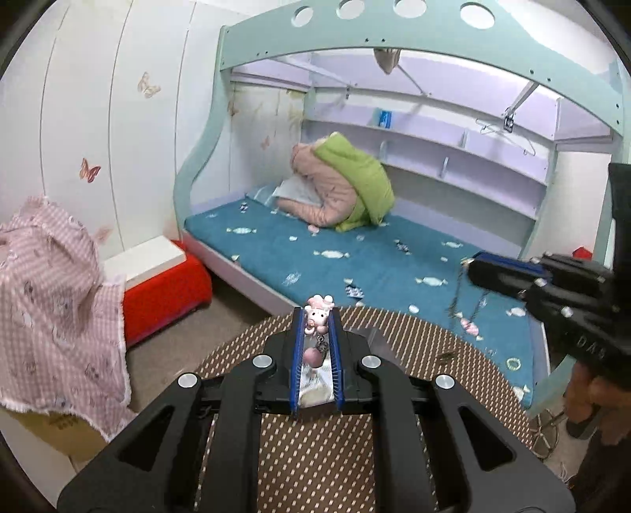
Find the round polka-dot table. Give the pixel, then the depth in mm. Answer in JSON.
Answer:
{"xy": [316, 458], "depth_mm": 215}

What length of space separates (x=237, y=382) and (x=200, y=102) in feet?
4.94

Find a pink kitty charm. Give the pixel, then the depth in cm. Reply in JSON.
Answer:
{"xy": [318, 314], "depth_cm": 12.4}

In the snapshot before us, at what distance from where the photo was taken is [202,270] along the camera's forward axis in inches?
46.55

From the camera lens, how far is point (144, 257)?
1.02 m

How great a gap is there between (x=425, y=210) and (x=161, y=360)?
6.199 ft

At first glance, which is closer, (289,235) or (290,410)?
(290,410)

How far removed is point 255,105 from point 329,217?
3.100 feet

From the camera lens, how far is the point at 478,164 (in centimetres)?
121.6

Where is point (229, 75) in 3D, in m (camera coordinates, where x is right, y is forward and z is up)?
(-0.520, 1.091, 1.075)

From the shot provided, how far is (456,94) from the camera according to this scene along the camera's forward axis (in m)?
1.13

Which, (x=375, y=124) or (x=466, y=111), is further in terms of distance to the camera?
(x=375, y=124)

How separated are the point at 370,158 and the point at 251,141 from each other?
820mm

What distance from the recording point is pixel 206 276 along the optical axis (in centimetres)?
122.0

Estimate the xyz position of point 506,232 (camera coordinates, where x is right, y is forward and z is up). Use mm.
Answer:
(1305, 1269, 150)

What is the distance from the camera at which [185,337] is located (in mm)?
1100

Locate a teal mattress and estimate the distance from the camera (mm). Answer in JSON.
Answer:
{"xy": [375, 268], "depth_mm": 1103}

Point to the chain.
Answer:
(459,279)

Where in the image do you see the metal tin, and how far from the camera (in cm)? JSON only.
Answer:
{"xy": [379, 341], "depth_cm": 31.1}

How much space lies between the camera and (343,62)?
1.45 m

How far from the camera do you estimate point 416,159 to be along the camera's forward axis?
146.4 centimetres

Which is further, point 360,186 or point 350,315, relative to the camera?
point 360,186
